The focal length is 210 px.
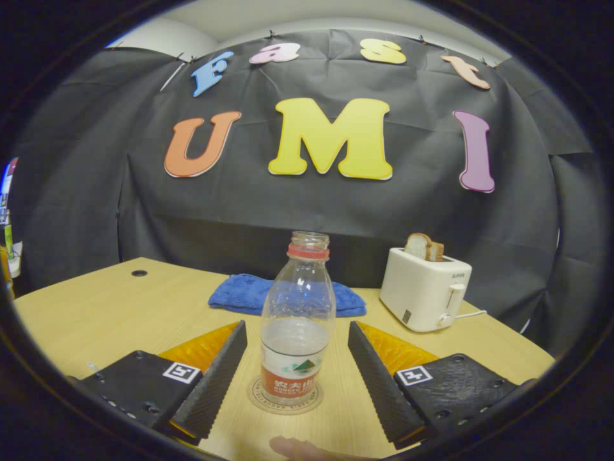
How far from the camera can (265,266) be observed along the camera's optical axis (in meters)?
0.623

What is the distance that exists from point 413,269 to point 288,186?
1.358 feet

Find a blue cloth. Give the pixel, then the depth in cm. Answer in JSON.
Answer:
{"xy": [249, 294], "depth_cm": 41.1}

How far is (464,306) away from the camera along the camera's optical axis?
0.414 metres

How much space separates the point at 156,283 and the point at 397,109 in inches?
36.73

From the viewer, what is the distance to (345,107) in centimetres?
52.4

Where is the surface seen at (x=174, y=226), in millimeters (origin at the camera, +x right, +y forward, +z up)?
(-499, 659, 18)

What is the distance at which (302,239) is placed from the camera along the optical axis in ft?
0.507

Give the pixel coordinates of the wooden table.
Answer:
(102, 314)

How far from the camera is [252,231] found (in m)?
0.604

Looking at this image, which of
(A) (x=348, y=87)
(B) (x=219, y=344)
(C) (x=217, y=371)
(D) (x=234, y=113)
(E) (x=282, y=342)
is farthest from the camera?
(D) (x=234, y=113)

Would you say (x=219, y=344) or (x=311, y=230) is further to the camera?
(x=311, y=230)

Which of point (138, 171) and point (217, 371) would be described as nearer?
point (217, 371)

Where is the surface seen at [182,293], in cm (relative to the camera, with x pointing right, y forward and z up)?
(-31.5, 42.6, -18.0)

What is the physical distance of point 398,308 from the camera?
40.3 centimetres

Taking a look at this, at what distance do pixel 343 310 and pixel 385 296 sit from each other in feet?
0.455

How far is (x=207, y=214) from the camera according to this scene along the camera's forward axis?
0.624m

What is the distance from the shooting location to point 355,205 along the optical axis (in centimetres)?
54.7

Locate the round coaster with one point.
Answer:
(284,408)

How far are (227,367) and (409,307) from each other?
15.50 inches

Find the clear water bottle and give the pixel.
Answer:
(298, 320)

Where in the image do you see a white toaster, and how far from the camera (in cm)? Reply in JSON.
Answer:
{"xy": [425, 298], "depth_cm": 32.5}
